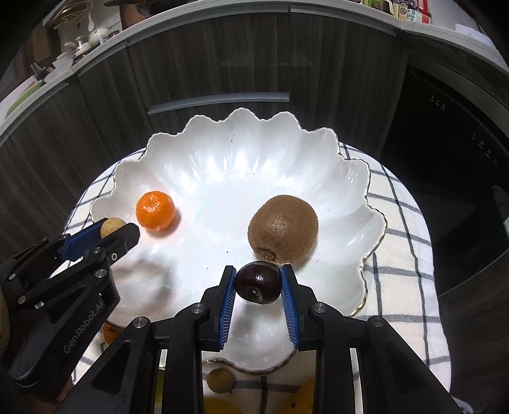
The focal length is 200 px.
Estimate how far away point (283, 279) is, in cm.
10.6
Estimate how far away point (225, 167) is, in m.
0.261
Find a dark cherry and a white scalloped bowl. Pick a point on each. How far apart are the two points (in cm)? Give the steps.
Dark cherry: at (258, 281), depth: about 10.5 cm
White scalloped bowl: at (219, 170), depth: about 26.0 cm
Gap across the image: about 11.4 cm
Depth gap = 26.0 - 10.5 = 15.5 cm
Straight-line distance = sqrt(gap across the image^2 + depth gap^2) = sqrt(11.4^2 + 15.5^2) = 19.2 cm
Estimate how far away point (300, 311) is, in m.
0.073
